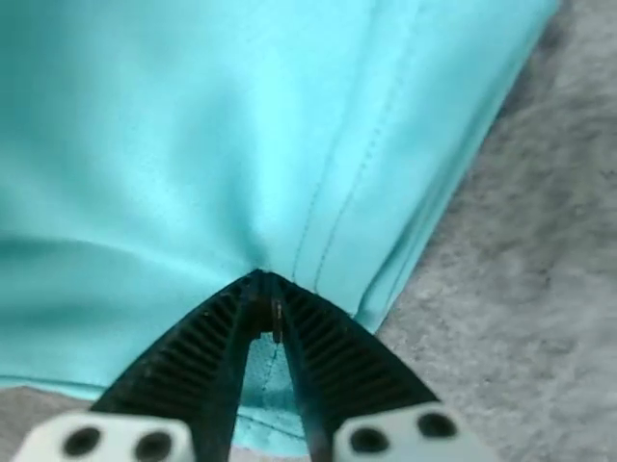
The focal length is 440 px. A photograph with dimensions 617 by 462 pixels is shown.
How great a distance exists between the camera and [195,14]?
8.8 centimetres

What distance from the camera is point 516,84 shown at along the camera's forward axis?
8.6cm

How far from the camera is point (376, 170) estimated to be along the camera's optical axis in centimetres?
9.8

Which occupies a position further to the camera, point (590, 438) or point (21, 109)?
point (590, 438)

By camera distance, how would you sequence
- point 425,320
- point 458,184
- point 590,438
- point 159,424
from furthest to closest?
1. point 590,438
2. point 425,320
3. point 458,184
4. point 159,424

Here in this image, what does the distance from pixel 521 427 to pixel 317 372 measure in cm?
9.7

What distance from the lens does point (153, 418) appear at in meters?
0.080

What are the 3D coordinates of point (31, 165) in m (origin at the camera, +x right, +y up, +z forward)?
(-0.069, 0.015, 0.112)

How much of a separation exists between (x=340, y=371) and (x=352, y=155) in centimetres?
4.7

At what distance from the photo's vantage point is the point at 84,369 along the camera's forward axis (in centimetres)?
14.3

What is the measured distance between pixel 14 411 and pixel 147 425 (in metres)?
0.120

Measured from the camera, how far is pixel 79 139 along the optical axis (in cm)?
10.7

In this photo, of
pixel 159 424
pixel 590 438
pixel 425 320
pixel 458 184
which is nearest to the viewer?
pixel 159 424

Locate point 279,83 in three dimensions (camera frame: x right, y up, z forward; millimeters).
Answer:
(-5, 30, 93)

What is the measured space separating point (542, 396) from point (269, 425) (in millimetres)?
88

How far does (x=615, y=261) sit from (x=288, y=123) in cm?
8.7

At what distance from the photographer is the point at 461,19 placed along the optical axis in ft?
0.258

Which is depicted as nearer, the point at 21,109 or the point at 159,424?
the point at 159,424

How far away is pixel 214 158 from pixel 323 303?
0.046 m

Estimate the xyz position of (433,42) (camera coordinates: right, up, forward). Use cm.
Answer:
(2.4, 3.4, 8.2)

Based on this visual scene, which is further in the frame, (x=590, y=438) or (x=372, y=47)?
(x=590, y=438)

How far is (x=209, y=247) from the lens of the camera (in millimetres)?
119

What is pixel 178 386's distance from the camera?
0.088 meters
